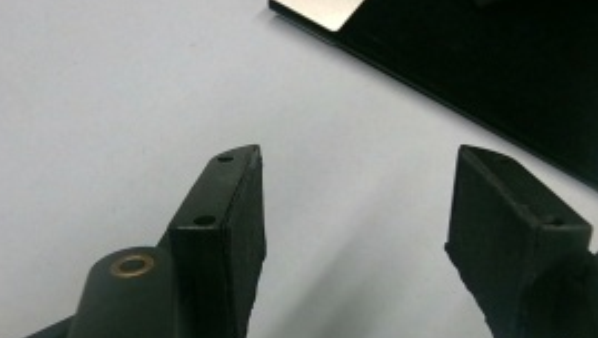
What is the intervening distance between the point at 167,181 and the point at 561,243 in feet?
0.371

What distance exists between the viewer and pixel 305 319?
129mm

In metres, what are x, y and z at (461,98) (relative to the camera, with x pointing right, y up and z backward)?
(0.058, 0.025, -0.169)

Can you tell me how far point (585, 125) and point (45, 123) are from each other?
0.183 meters

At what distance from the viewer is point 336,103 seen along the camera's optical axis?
0.169 m

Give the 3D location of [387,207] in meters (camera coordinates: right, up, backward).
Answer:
(0.028, -0.012, -0.148)

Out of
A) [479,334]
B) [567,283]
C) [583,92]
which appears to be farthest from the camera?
[583,92]

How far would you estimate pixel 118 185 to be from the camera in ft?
0.486

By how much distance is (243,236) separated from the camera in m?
0.089

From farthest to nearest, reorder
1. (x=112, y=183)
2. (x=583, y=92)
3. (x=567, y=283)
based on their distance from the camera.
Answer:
(x=583, y=92), (x=112, y=183), (x=567, y=283)

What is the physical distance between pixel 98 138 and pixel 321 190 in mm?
72

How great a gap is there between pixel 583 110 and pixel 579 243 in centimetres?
12.1

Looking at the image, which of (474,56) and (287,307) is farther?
(474,56)

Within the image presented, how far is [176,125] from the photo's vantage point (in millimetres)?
161

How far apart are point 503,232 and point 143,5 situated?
0.529 ft

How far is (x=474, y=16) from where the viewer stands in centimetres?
19.1

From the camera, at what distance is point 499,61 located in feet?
0.589

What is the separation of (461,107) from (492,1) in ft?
0.184

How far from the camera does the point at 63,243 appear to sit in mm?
138

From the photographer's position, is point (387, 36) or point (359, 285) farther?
point (387, 36)

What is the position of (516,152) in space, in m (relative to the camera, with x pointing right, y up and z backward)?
(0.075, 0.006, -0.161)

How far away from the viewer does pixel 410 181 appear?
0.502 feet

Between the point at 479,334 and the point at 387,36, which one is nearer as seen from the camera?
the point at 479,334
